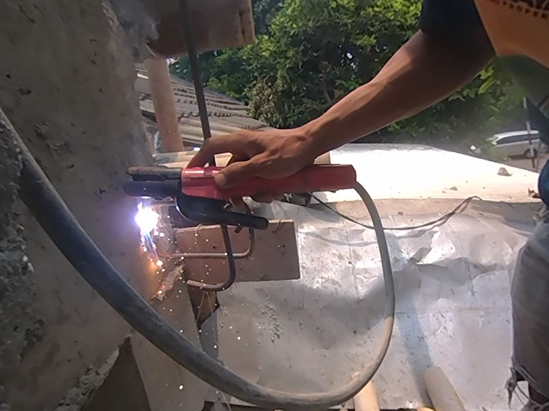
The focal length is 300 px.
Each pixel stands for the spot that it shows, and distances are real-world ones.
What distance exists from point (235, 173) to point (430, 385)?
1.266 metres

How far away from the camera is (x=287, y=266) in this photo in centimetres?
47.1

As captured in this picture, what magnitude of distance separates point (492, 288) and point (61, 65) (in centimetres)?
162.1

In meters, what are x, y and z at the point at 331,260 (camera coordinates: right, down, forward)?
(0.273, 0.265, 1.415)

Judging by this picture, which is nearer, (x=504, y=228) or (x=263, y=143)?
(x=263, y=143)

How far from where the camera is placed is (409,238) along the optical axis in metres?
1.462

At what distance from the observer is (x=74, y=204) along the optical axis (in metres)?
0.273

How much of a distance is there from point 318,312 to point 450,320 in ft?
1.883

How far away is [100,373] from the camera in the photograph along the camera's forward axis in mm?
288

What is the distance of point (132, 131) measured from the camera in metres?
0.377

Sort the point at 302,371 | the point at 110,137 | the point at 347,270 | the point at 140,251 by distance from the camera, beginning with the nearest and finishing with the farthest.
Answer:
the point at 110,137 < the point at 140,251 < the point at 302,371 < the point at 347,270

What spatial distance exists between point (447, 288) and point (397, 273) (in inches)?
9.19

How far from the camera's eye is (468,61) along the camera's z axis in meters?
0.325

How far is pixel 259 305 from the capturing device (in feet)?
4.324

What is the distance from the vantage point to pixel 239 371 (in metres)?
1.197

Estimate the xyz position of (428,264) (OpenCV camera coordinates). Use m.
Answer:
(0.713, 0.276, 1.371)

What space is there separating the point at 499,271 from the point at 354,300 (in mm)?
661

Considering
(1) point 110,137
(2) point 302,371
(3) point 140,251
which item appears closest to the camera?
(1) point 110,137

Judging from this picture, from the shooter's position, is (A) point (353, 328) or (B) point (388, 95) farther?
(A) point (353, 328)

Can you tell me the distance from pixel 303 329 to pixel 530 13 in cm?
127.6

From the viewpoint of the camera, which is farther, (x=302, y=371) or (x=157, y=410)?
(x=302, y=371)

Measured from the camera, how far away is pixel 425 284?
1358mm

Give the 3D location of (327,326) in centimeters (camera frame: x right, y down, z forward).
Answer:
(23.2, 53.1, 129.4)
